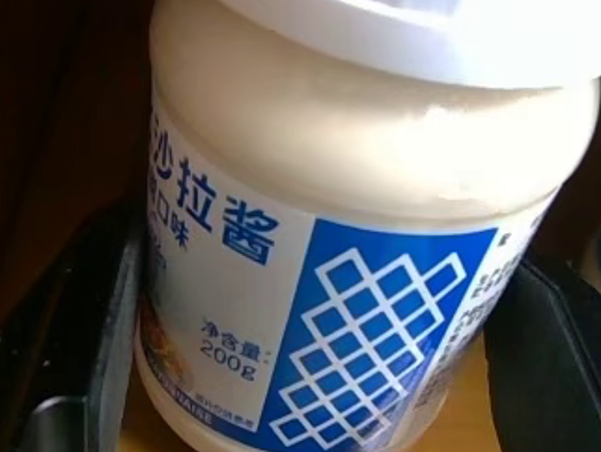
Camera distance of pixel 357,400? (in centimetres)
9.6 cm
Give me the depth of pixel 437,152. (in centimetres)
6.9 cm
Which is nearer to the camera, would you say: pixel 295,404 or the bottle at 387,124?
the bottle at 387,124
Pixel 536,365 and the bottle at 387,124: distance? (in centimetres)
4.2 cm
Relative to pixel 581,6, how far back does pixel 536,365 sit? (in centimetres)
3.1 cm
Looking at this photo, what's the depth of pixel 506,183? (in centimetres)
7.4 cm
